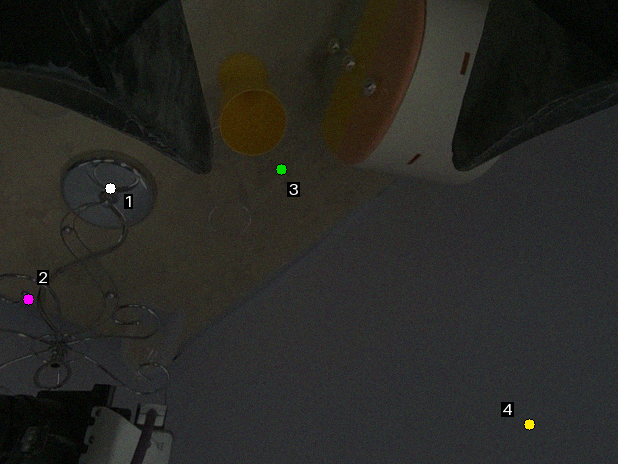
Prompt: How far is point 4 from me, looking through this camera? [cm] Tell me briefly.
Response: 47.3 centimetres, roughly.

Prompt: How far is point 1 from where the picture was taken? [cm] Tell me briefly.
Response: I'd estimate 66.5 centimetres.

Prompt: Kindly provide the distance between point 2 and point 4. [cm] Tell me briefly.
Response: The distance is about 89.4 centimetres.

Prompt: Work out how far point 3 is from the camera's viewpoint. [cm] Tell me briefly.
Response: About 72.8 centimetres from the camera.

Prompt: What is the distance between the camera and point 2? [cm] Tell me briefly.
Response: About 80.4 centimetres.

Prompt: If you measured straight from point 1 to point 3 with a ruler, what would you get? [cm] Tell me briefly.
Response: It's about 28.9 centimetres.

